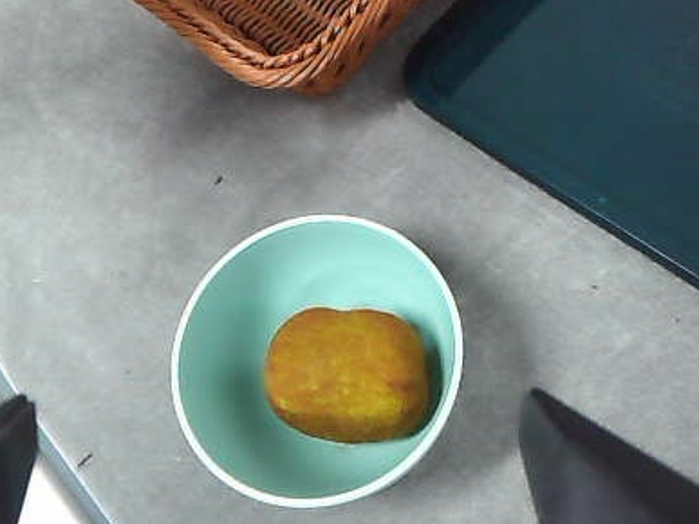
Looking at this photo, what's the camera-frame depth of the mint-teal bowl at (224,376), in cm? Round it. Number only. 36
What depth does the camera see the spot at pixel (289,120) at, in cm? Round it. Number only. 44
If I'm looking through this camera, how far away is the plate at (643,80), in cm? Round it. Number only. 40
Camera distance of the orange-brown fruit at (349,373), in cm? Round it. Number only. 33
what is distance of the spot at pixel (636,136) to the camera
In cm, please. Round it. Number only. 39
